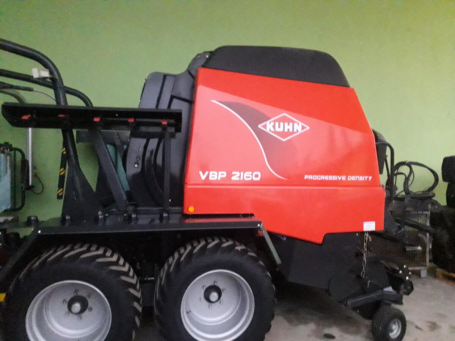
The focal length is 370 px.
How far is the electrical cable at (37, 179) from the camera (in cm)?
472.0
